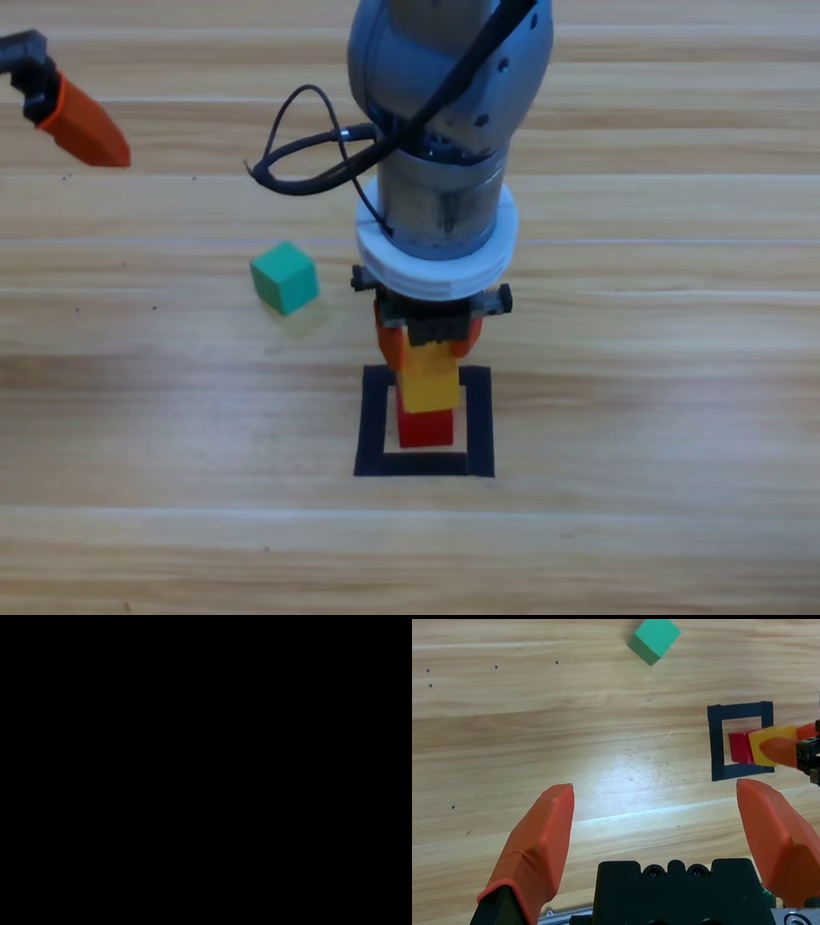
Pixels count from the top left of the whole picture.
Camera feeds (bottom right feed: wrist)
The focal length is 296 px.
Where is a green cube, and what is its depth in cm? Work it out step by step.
Pixel: (653, 636)
Edges: (639, 655), (669, 619)
Apparent size = sqrt((669 - 639)^2 + (655 - 619)^2) = 47 px
Actual size: about 5.3 cm
Depth = focal length * actual size / apparent size = 296 * 5.3 / 47 = 33.4 cm
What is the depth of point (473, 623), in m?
0.32
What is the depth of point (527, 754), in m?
0.35
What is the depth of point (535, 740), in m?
0.35
